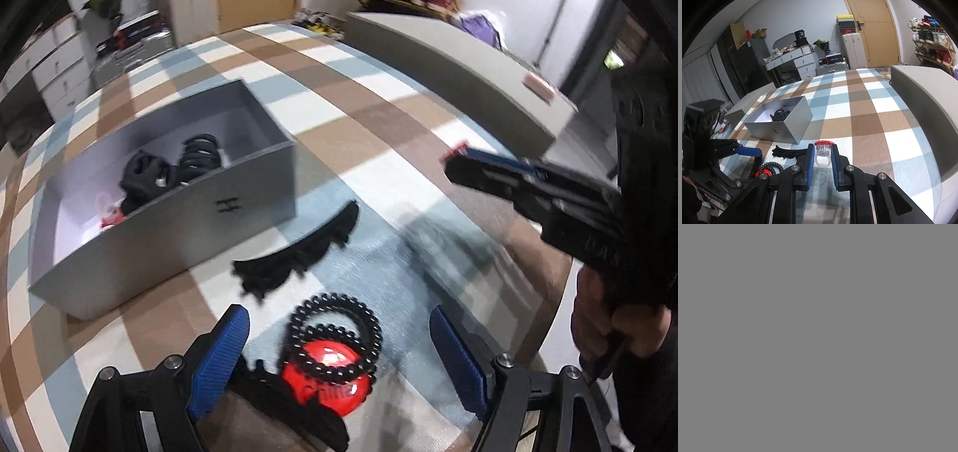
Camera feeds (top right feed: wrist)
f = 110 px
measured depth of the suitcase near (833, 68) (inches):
53.7
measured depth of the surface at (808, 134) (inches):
9.3
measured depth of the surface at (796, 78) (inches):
75.9
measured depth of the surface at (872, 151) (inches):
6.2
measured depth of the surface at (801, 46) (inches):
57.2
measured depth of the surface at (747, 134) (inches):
12.6
